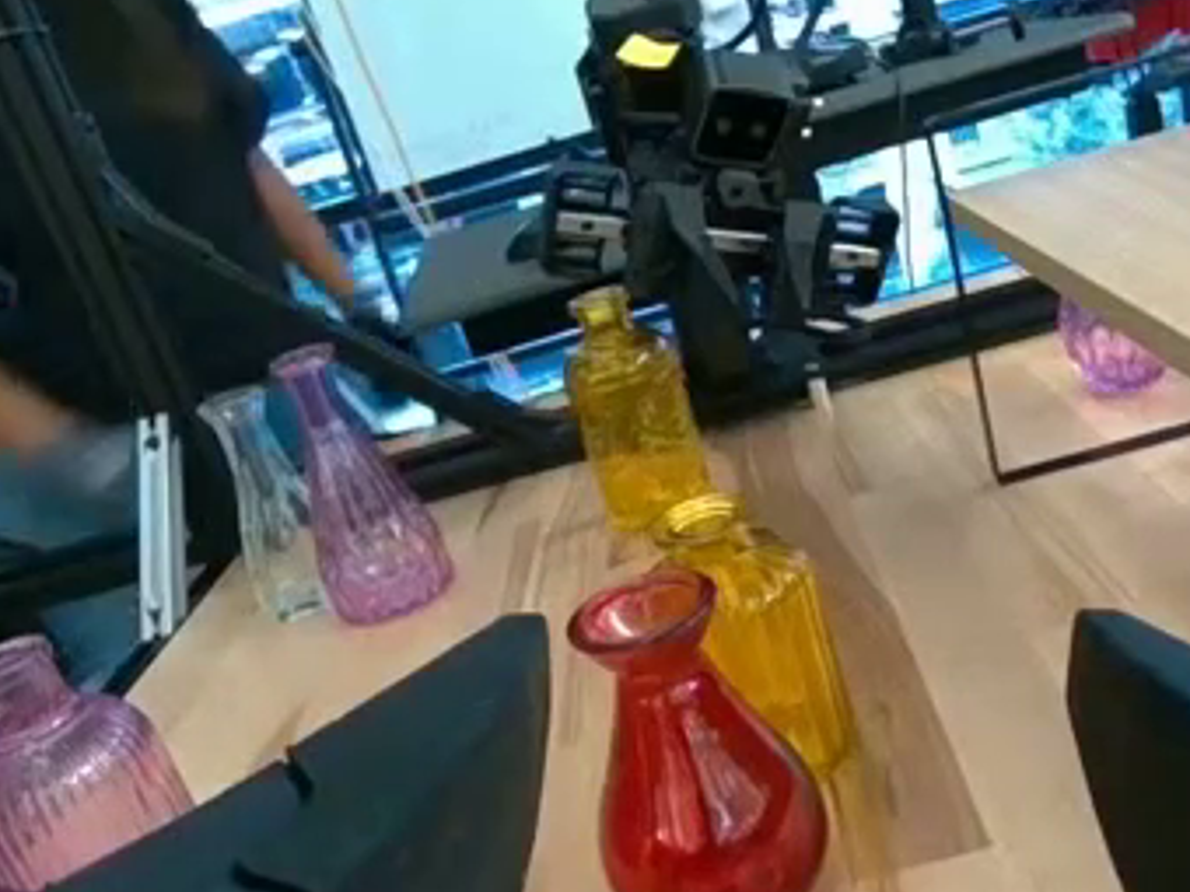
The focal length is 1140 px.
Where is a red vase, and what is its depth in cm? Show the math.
Pixel: (715, 823)
Opposite edges: (602, 800), (762, 720)
Apparent span = √((762 − 602)² + (800 − 720)²) = 179 px
Physical span ≈ 5.1 cm
Distance from the camera = focal length × physical span ÷ apparent span = 1140 × 5.1 ÷ 179 = 32.5 cm
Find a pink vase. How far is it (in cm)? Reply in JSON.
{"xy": [71, 781], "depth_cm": 33.9}
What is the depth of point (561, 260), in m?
0.554
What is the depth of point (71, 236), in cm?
69.6
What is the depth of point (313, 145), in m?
3.134
